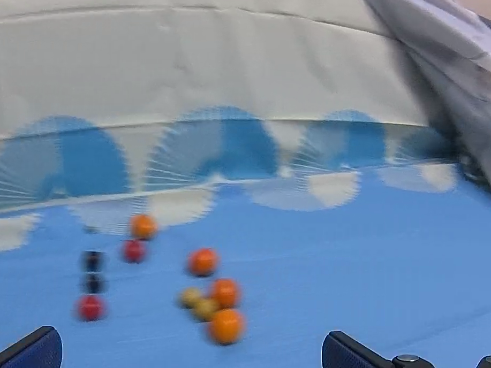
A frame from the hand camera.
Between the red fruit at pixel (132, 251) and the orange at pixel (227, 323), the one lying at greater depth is the red fruit.
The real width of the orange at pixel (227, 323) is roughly 3.8 centimetres.
